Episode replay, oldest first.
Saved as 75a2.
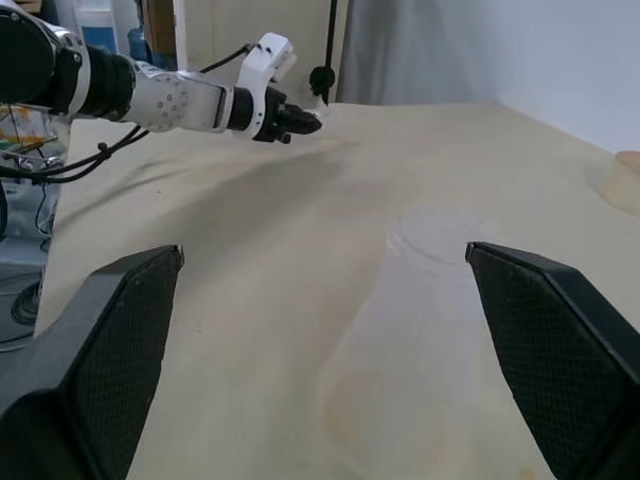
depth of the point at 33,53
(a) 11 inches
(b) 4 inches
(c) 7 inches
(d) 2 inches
a
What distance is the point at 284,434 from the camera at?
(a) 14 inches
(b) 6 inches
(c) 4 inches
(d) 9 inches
d
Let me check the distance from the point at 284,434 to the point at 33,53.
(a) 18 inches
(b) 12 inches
b
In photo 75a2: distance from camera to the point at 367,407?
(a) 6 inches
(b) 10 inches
b
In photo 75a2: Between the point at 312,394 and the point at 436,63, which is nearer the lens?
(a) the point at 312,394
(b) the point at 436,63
a
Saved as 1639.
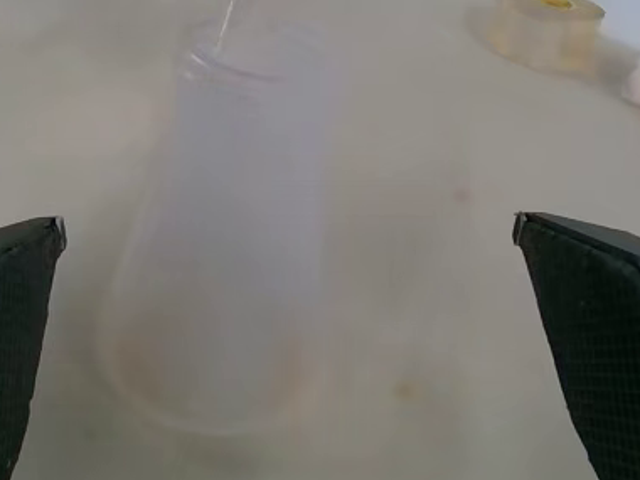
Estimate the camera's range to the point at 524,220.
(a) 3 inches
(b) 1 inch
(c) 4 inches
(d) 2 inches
c
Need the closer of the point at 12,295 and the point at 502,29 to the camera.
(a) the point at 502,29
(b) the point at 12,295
b
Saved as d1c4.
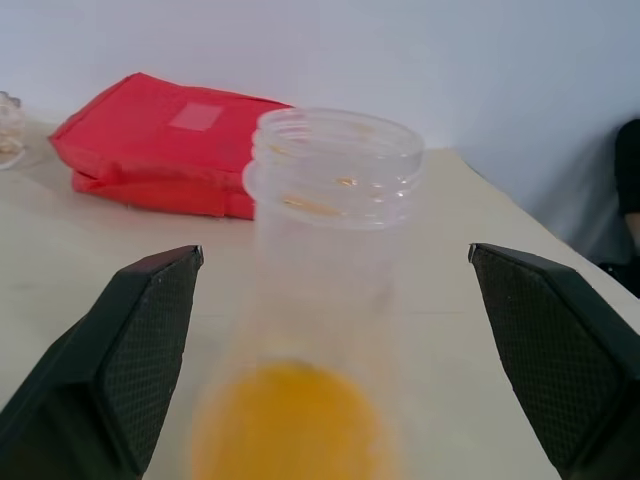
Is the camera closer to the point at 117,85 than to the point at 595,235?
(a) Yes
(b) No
a
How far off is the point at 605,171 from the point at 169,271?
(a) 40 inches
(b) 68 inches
a
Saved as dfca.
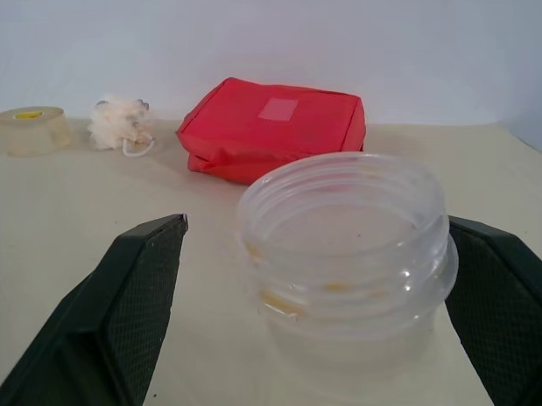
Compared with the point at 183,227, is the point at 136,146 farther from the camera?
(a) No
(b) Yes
b
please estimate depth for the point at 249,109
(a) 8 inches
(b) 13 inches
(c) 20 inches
c
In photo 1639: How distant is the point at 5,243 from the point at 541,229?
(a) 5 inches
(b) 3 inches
b
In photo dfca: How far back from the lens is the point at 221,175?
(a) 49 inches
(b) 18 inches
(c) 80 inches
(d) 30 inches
b
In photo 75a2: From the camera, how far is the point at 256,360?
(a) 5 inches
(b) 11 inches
b
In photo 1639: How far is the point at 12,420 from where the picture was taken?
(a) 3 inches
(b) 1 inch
a
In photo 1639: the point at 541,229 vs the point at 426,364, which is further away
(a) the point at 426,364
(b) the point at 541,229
a
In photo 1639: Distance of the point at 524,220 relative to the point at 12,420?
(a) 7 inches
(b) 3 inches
b
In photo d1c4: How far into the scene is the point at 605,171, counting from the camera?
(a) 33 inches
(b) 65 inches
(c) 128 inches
a
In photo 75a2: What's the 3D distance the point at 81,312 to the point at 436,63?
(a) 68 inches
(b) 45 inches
b
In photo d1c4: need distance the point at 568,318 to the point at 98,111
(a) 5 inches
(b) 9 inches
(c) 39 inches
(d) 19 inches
d
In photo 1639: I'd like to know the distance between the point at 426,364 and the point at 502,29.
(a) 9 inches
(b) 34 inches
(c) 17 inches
c
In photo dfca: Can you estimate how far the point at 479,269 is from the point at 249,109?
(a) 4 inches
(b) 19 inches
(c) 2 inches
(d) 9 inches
b
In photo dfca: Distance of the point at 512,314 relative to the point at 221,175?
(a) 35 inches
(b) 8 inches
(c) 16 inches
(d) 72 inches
c
